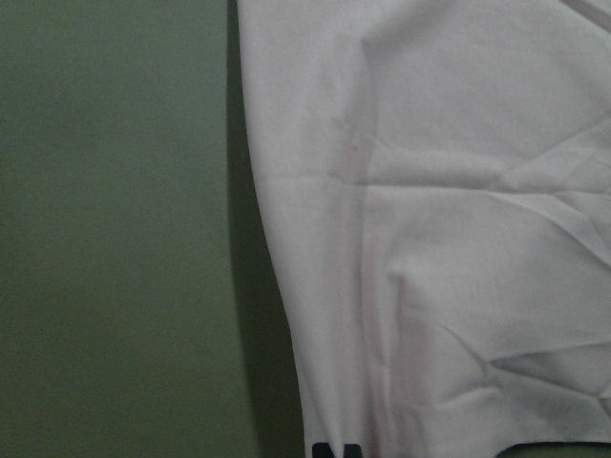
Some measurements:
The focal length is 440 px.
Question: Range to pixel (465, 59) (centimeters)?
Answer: Approximately 20.4 cm.

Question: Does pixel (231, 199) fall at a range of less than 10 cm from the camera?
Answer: No.

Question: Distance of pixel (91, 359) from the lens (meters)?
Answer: Approximately 0.157 m.

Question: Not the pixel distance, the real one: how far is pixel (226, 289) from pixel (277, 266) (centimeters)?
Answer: Approximately 2.4 cm.

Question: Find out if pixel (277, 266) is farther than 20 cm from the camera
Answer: No.

